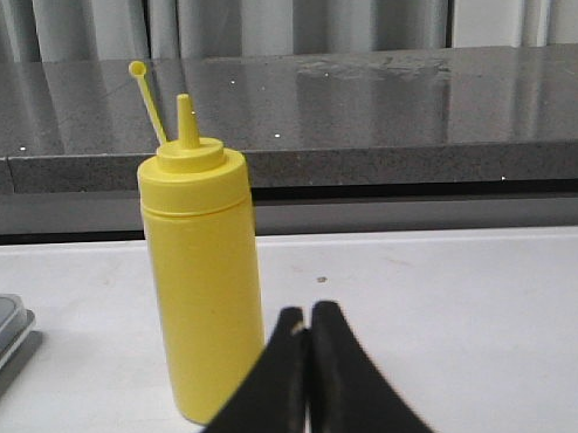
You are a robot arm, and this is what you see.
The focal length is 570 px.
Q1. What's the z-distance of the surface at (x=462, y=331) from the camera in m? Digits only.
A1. 0.438

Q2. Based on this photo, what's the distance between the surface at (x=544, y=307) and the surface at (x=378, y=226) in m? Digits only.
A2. 0.194

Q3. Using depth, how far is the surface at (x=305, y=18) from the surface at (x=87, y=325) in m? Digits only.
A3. 0.842

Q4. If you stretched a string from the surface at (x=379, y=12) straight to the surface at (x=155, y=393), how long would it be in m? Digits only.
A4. 0.914

